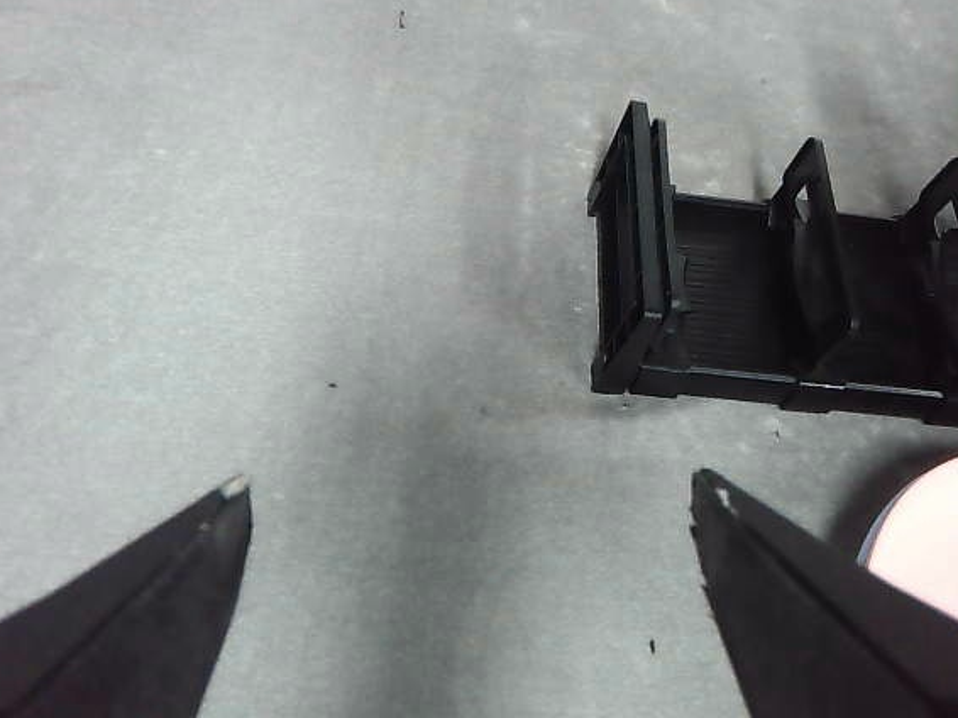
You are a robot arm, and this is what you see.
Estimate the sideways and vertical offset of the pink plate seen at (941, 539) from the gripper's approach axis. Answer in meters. 0.216 m to the right / 0.152 m down
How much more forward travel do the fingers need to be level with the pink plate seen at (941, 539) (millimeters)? 193 mm
